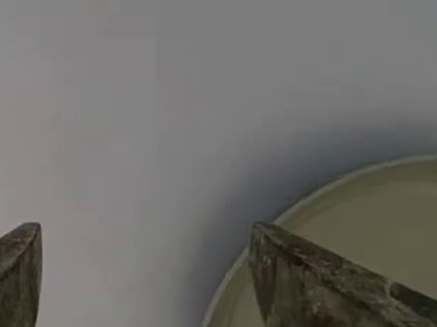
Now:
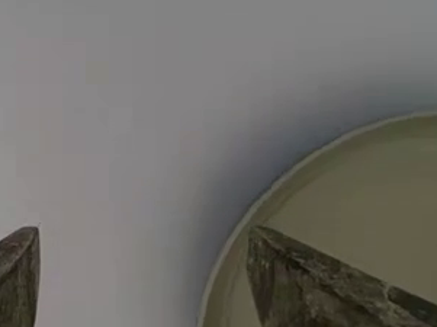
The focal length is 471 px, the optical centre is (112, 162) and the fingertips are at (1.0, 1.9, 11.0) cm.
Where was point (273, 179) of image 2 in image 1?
[276, 214]
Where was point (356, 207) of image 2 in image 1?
[354, 244]
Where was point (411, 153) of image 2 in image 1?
[407, 196]
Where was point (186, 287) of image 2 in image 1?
[187, 309]
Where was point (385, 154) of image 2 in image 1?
[382, 196]
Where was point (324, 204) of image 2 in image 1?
[323, 239]
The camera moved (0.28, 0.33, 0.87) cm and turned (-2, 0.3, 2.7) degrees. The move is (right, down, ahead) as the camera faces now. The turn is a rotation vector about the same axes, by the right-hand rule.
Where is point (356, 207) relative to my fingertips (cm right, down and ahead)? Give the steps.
Match in image 1: (354, 244)
Lens distortion: small
Without the rotation = (354, 244) rotated by (2, -0.3, -2.7) degrees = (353, 216)
Disparity in y = 216 − 207 = 9 px, too small to triangulate
Depth by eye ≈ 19.8 cm
Right of the camera = (x − centre x) × depth ÷ focal length = (356 − 112) × 19.8 ÷ 471 = 10.3 cm
Down from the camera = (y − centre y) × depth ÷ focal length = (207 − 162) × 19.8 ÷ 471 = 1.9 cm
Offset = (right, down, depth) − fingertips = (10.3, 1.9, 19.8) − (1.0, 1.9, 11.0) = (9.3, 0.0, 8.8) cm
Would the fingertips close on that exact spot? no
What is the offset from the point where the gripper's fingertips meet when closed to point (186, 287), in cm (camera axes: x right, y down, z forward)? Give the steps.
Match in image 1: (187, 309)
Lens distortion: small
Without the rotation = (187, 309) rotated by (2, -0.3, -2.7) degrees = (190, 287)
Disparity in x = 190 − 186 = 4 px, too small to triangulate
Depth by eye ≈ 21.7 cm
Right of the camera = (x − centre x) × depth ÷ focal length = (186 − 112) × 21.7 ÷ 471 = 3.4 cm
Down from the camera = (y − centre y) × depth ÷ focal length = (287 − 162) × 21.7 ÷ 471 = 5.8 cm
Offset = (right, down, depth) − fingertips = (3.4, 5.8, 21.7) − (1.0, 1.9, 11.0) = (2.4, 3.9, 10.7) cm
Would the fingertips close on that exact spot? no
